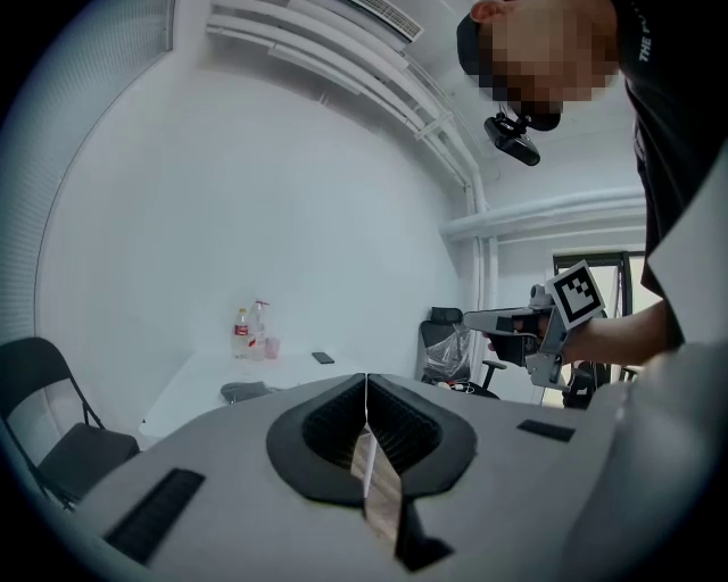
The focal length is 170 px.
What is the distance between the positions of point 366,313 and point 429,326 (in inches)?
27.90

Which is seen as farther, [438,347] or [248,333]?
[438,347]

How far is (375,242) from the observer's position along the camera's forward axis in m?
1.260

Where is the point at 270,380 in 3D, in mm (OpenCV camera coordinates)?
(-362, 342, 570)

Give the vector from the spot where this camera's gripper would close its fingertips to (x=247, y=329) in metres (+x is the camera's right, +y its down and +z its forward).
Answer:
(-0.572, 0.128, 0.617)

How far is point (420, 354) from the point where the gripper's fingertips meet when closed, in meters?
1.647

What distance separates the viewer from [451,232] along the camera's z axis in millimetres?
1791

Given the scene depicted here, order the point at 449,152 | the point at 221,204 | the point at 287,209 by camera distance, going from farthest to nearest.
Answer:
the point at 449,152, the point at 287,209, the point at 221,204

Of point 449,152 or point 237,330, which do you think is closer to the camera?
point 237,330

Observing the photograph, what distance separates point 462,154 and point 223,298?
7.877 ft

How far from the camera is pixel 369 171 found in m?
1.226

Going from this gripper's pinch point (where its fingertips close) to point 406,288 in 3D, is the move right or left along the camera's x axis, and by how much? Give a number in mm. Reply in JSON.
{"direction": "right", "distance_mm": 357}

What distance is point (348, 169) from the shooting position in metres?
1.112

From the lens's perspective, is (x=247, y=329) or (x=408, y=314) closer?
(x=247, y=329)

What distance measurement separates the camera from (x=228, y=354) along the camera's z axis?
0.700 metres

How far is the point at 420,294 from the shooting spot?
1577 mm

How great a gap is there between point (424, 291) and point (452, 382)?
865mm

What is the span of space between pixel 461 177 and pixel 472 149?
49.3 cm

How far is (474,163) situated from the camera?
4.784 feet

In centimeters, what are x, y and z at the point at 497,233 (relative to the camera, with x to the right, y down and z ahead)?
(140.4, -61.3, 149.7)

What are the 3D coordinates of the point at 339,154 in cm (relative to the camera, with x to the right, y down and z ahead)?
(-18.3, -101.8, 106.4)

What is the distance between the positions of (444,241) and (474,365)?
4.737 ft

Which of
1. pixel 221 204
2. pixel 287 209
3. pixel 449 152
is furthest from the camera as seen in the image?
pixel 449 152

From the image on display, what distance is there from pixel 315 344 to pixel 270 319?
0.306 m

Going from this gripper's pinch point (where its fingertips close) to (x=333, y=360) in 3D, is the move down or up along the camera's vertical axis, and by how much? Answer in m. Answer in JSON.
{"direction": "down", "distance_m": 0.322}

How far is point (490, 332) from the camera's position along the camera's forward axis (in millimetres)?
205

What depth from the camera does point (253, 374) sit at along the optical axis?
0.586m
